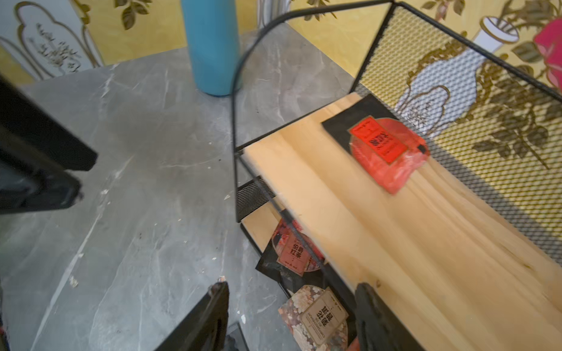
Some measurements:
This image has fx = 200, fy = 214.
What is the distance between the camera and the point at (356, 216) (centimetres)? A rough figure will do.
15 centimetres
How much farther into the scene does the point at (339, 56) lie than the point at (326, 319) (centimetres)? A rough figure will do.
33 centimetres
What is the direct line distance between the point at (326, 319) and the point at (317, 207) (centimetres)? A rough figure will do.
17 centimetres
How far does the point at (502, 16) sit from the point at (339, 56) (centimetres)? A rough figure will do.
33 centimetres
Between the point at (258, 208) and the point at (150, 9), what's the distance (centimetres)? A rough figure will do.
48 centimetres
Could you estimate how far the point at (258, 208) is from the camera (centimetres)? A rough figure will do.
31 centimetres
Seen from the camera, which is farther off, the point at (502, 16) or the point at (150, 9)?
the point at (150, 9)
